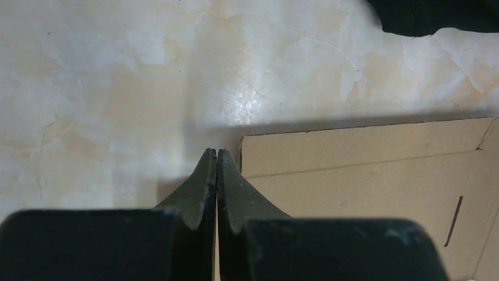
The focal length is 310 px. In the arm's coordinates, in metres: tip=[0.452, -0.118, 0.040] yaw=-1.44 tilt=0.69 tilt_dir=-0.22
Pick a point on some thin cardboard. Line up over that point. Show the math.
Thin cardboard: pixel (423, 172)
Spot straight below the gripper: (206, 144)
Offset right in the picture ≈ 0.158 m
Offset up in the picture ≈ -0.034 m
Picture right, in the arm's axes = (cos(yaw), sin(yaw)) = (cos(-1.44), sin(-1.44)) = (0.130, -0.991)
Picture up, in the arm's axes = (-sin(yaw), cos(yaw)) = (0.991, 0.130)
Move = offset right × picture right + offset up × picture up = 0.158 × (0.130, -0.991) + (-0.034) × (0.991, 0.130) = (-0.013, -0.161) m
New position = tip + move = (0.452, -0.118) + (-0.013, -0.161) = (0.439, -0.279) m
Length of the move = √((-0.013)² + (-0.161)²) = 0.162 m
Lined up to begin with (within 0.02 m)? 0.162 ≥ 0.02, so no
